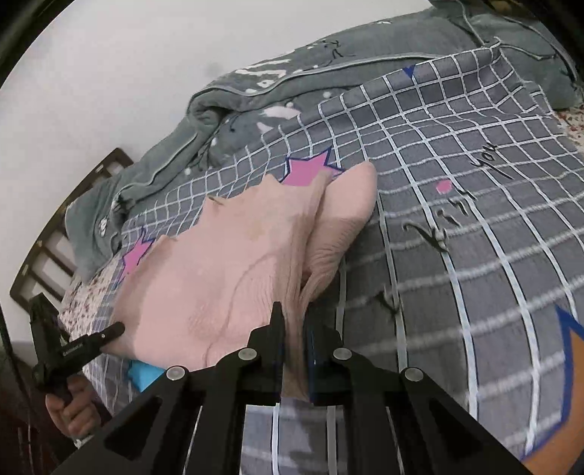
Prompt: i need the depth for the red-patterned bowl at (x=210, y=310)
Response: Can't see any red-patterned bowl.

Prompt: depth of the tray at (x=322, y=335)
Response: Tray not found.

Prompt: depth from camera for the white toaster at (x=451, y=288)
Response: Not in view.

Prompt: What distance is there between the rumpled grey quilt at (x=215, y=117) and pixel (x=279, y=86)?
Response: 6.7 inches.

